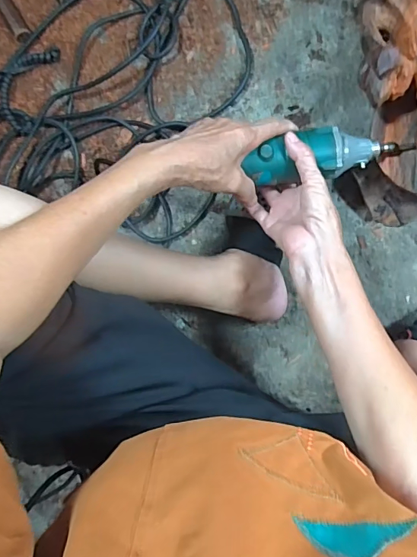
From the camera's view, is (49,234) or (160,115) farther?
(160,115)

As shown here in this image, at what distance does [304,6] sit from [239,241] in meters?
0.314

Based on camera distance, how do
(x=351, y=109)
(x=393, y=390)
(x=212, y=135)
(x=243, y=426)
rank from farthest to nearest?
(x=351, y=109) > (x=212, y=135) > (x=393, y=390) > (x=243, y=426)

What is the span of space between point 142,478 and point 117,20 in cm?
59.9

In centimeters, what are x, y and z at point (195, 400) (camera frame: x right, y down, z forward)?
(-1.1, 11.5, 42.7)

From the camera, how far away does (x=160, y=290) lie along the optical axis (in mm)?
489

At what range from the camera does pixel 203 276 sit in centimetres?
51.9

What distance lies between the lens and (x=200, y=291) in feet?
1.698

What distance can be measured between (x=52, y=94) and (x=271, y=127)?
0.367 meters

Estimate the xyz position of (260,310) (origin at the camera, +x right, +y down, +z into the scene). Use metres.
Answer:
(0.067, 0.040, 0.563)

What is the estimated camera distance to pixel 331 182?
59.6 cm

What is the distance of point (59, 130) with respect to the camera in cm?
65.7

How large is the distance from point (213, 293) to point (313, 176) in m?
0.175

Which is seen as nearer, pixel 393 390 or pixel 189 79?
pixel 393 390

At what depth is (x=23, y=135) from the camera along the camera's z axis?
652 millimetres

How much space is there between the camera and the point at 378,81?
1.447 ft

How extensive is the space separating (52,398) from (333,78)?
50.5 cm

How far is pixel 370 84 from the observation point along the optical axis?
449mm

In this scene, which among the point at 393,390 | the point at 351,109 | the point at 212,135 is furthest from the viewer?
the point at 351,109

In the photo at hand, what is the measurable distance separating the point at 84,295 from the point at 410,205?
40.8cm

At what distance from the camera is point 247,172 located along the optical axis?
466 mm

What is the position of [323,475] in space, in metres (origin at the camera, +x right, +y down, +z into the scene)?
(0.079, 0.134, 0.302)
